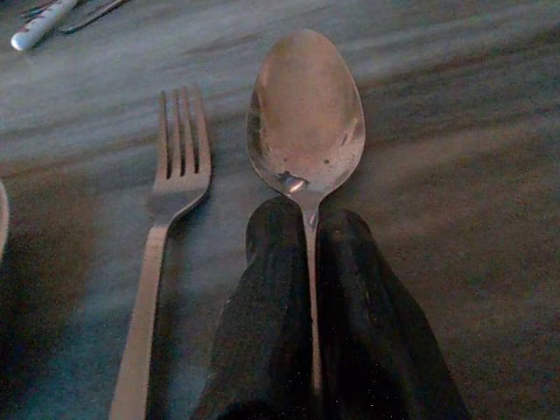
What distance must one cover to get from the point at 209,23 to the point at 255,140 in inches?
5.14

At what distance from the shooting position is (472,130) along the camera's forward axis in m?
0.120

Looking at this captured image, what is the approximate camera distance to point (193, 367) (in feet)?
0.286

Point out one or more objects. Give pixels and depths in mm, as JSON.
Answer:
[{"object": "spoon", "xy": [305, 114], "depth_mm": 119}]

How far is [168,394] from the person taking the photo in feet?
0.276

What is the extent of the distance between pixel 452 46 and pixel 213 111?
105 mm

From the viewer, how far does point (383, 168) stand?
0.117 metres

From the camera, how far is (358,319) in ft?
0.201

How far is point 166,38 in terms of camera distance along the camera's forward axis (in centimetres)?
21.3

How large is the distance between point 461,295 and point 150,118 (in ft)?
0.459

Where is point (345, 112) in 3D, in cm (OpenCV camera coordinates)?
(2.2, -3.2, 12.0)

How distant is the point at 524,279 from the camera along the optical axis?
0.089 m

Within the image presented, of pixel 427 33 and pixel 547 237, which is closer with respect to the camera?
pixel 547 237

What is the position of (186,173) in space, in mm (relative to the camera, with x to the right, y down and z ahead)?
(-34, -12, 128)

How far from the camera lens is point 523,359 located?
0.078 m

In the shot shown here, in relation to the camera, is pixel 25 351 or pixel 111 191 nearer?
pixel 25 351

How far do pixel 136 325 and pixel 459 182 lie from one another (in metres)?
0.102

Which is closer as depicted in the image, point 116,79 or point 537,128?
point 537,128
